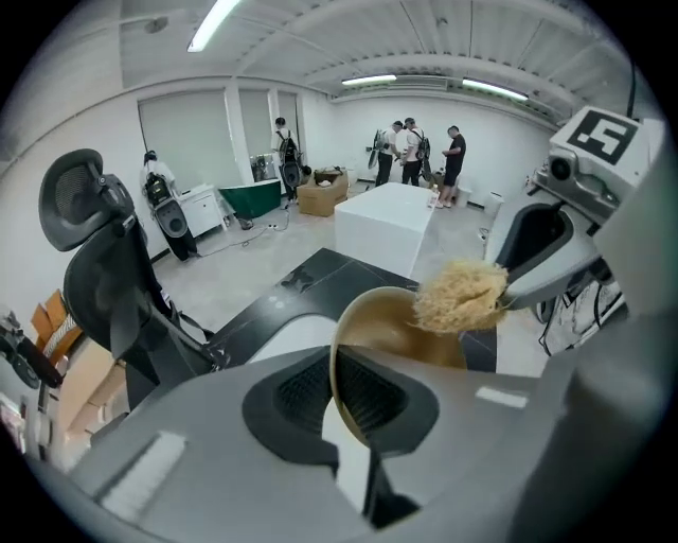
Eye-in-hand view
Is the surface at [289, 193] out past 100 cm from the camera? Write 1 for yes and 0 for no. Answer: 1
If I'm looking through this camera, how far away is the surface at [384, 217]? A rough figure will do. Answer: about 110 cm
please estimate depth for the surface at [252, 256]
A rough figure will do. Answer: about 181 cm
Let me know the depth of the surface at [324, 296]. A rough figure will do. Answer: about 34 cm
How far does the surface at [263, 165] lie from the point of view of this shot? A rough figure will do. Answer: about 321 cm
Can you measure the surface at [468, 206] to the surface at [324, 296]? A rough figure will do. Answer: about 454 cm
